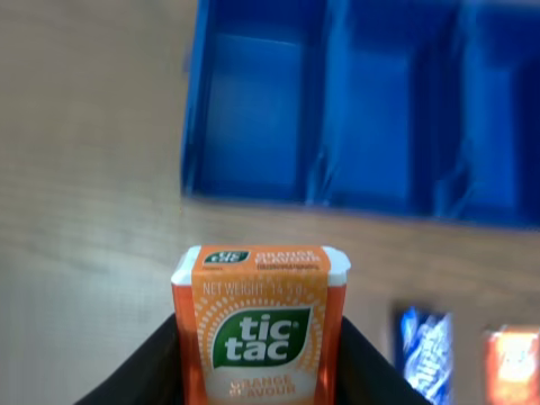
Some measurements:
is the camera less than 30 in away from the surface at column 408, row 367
yes
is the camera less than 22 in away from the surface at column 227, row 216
yes
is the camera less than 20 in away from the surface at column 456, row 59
yes
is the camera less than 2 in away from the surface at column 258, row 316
no
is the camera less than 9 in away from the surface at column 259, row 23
no
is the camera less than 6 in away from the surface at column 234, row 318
yes
